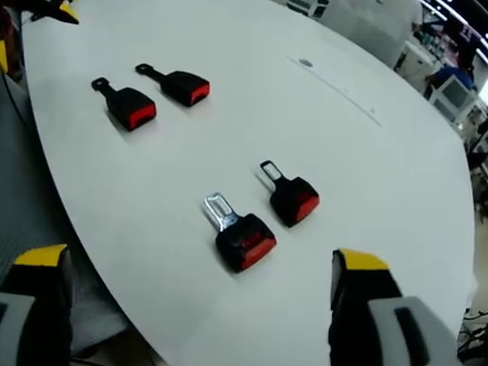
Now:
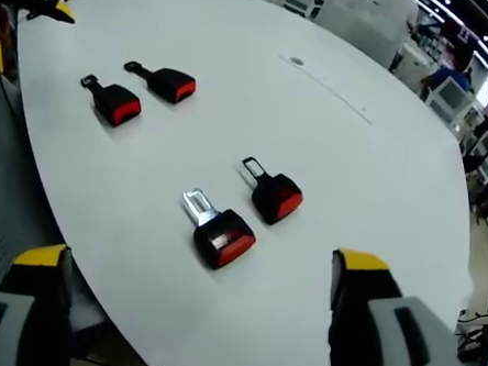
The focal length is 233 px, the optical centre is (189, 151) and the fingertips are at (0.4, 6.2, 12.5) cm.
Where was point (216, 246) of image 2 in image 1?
[240, 250]
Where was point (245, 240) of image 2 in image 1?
[267, 243]
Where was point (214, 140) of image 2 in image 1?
[231, 143]
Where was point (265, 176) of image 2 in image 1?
[283, 179]
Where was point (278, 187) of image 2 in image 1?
[296, 190]
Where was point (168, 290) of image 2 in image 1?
[191, 295]
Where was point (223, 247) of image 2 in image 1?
[246, 251]
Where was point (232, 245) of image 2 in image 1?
[255, 249]
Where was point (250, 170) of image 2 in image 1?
[268, 174]
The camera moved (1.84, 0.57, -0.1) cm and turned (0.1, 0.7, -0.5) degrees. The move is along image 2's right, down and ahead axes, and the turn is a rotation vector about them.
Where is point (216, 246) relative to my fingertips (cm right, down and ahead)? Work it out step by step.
Match in image 1: (240, 250)
Lens distortion: too large to triangulate
Depth ~ 20.1 cm
Right of the camera ~ 2.5 cm
Down from the camera ~ 8.7 cm
From the fingertips = (right, down, depth) - fingertips = (2.5, 8.7, 20.1) - (0.4, 6.2, 12.5) = (2.1, 2.5, 7.6) cm
If I closed now, would that point be between the fingertips? no
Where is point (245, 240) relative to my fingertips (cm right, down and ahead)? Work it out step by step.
Match in image 1: (267, 243)
Lens distortion: too large to triangulate
Depth ~ 20.8 cm
Right of the camera ~ 5.4 cm
Down from the camera ~ 8.5 cm
From the fingertips = (right, down, depth) - fingertips = (5.4, 8.5, 20.8) - (0.4, 6.2, 12.5) = (5.0, 2.3, 8.3) cm
If I closed now, would that point be between the fingertips? no
